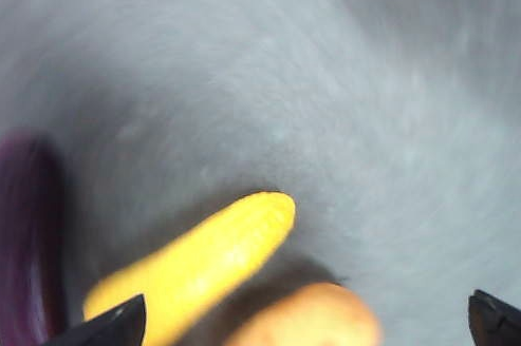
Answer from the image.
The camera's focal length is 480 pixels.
If x-coordinates increased from the right edge toward the left edge, would the corn cob have a lower x-coordinate than the eggplant? -> Yes.
Which side edge of the image does the corn cob fail to be nearer to than the eggplant, right or left? -> Left.
